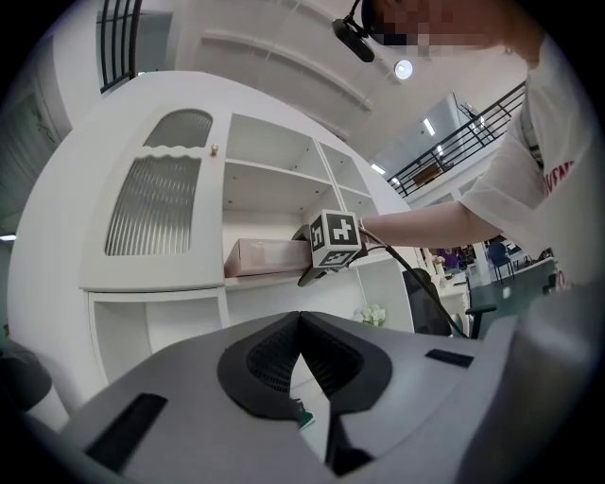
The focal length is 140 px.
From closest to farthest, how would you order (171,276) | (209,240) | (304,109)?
(171,276) < (209,240) < (304,109)

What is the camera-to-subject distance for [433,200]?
2836mm

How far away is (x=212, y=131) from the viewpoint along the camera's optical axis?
0.311 m

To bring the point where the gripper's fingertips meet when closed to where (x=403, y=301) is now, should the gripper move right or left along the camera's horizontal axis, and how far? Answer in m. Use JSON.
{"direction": "right", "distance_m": 0.461}

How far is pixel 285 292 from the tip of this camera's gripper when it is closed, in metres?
0.448

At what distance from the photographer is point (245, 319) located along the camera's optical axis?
42.2 cm

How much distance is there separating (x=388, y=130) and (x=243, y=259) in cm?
624.3

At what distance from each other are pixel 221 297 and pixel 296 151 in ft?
2.351

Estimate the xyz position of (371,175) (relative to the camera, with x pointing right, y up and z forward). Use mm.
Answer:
(844, 820, 1552)

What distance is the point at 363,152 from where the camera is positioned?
4612mm

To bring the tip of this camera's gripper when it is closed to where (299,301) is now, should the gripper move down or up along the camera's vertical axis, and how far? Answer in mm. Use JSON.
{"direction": "down", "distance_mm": 181}

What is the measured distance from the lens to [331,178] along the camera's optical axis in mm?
528

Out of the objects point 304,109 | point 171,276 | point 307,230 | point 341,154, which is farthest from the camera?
point 304,109

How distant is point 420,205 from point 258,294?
4.387m

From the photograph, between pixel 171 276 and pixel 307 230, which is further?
pixel 307 230

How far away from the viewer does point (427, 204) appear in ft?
9.710

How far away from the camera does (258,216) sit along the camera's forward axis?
0.570 meters

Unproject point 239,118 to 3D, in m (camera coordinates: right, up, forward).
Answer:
(-0.247, 0.486, 0.429)

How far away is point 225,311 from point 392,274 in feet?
2.279

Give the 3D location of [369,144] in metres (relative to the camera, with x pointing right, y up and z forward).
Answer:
(2.432, 3.608, 4.358)

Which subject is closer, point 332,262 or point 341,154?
point 332,262

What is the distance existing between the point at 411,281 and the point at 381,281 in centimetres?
49.4

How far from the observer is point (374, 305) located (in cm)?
64.8

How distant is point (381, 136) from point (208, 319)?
6.312 m

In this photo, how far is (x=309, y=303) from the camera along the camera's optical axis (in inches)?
22.13

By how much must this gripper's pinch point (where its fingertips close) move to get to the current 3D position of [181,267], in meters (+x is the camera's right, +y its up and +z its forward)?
(-0.204, 0.012, 0.080)

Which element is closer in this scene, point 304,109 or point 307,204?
point 307,204
